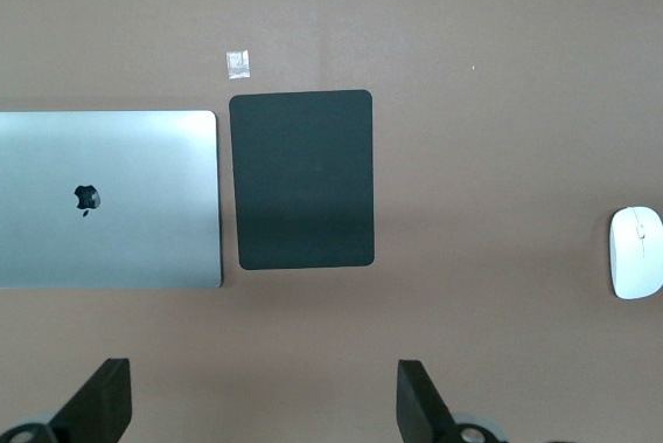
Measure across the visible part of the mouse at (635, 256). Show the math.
Actual size: about 10.9 cm
Endpoints: (635, 207), (635, 298)
Apparent size = 298 - 207 = 91 px
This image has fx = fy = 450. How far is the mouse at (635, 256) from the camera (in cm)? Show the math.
Depth = focal length * actual size / apparent size = 450 * 10.9 / 91 = 53.9 cm
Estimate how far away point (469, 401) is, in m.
0.572
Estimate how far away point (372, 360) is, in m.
0.564
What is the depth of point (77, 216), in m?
0.530
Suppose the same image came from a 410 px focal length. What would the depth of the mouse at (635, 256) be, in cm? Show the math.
Depth = focal length * actual size / apparent size = 410 * 10.9 / 91 = 49.1 cm
